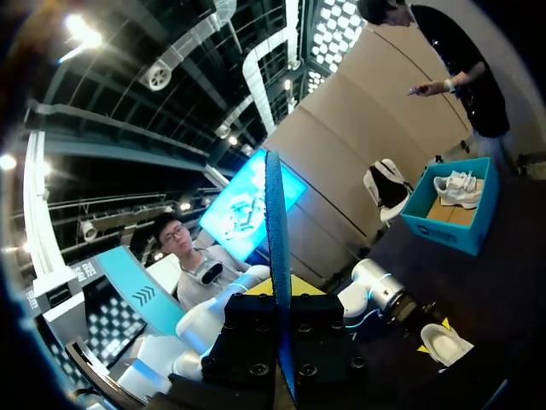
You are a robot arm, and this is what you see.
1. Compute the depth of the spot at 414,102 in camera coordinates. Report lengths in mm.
Estimated at 1453 millimetres.
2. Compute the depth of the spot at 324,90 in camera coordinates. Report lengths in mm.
Estimated at 1788 millimetres.
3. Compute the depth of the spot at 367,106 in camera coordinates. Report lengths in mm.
Estimated at 1802 millimetres.
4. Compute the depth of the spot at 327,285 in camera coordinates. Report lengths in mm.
Estimated at 2167 millimetres.
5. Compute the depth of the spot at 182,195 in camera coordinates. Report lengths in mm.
Estimated at 6294 millimetres.
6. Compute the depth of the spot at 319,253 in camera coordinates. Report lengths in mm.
Estimated at 2090 millimetres.
